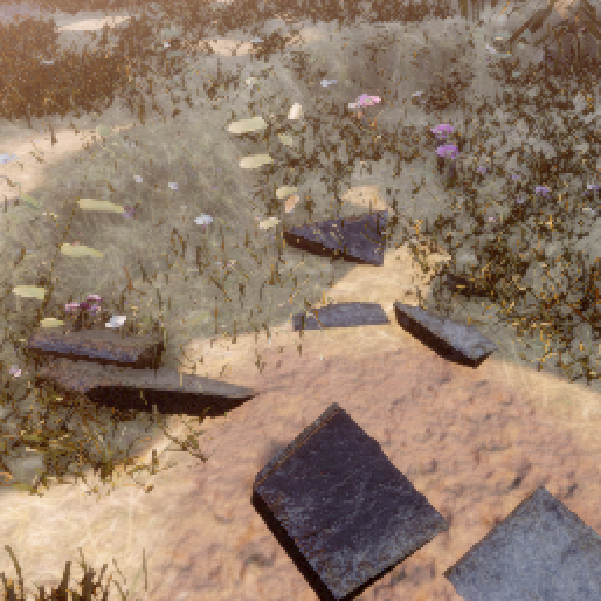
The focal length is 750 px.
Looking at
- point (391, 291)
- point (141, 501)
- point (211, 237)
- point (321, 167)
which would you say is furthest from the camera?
point (321, 167)

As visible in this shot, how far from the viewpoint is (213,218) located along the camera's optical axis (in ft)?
34.5

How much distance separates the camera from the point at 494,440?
690 centimetres

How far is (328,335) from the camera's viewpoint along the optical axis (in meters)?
8.42

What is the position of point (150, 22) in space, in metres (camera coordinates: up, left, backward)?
(5.92, 3.14, -15.91)

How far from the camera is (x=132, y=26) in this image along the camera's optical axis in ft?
50.6

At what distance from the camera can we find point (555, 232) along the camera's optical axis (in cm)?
949

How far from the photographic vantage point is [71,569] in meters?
6.63

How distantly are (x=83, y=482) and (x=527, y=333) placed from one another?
438 cm

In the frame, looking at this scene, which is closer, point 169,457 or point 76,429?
point 169,457

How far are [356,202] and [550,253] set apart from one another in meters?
2.97

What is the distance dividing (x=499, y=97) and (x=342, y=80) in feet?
10.1

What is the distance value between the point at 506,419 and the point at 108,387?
3617mm

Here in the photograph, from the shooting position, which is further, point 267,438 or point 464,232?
point 464,232

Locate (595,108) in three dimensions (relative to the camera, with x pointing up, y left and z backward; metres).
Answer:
(3.37, -5.23, -12.35)

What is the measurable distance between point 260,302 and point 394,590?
3888 millimetres

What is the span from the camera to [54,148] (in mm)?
10679

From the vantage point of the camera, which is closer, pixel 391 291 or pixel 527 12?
pixel 391 291

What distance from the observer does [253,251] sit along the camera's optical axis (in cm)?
1002

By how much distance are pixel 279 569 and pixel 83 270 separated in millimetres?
4993

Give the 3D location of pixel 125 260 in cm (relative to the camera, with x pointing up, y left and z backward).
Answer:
(59, 212, -1011)

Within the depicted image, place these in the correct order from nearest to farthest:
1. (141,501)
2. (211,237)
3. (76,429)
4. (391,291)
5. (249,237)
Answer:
(141,501) < (76,429) < (391,291) < (249,237) < (211,237)

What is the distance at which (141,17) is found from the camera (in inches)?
589
